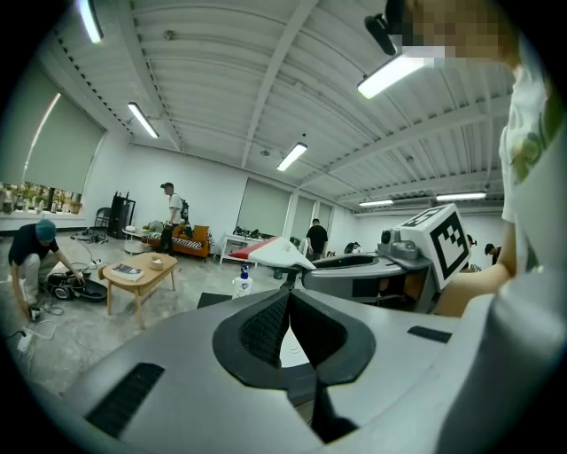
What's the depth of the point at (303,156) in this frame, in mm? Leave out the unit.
2898
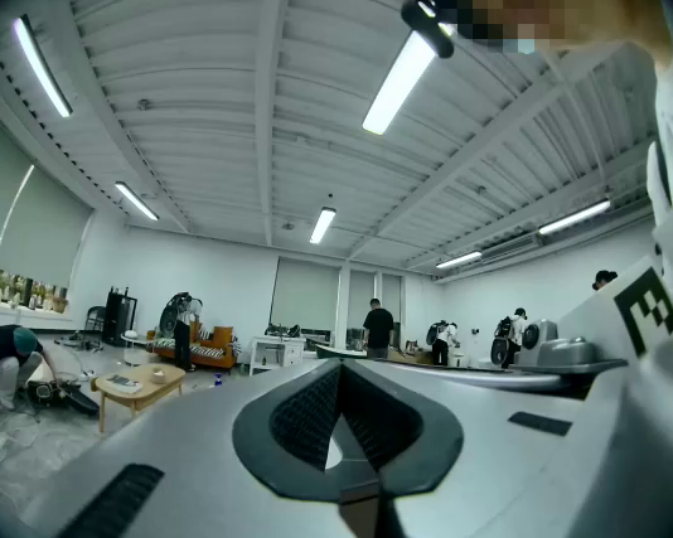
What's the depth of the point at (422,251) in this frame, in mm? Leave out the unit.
4292
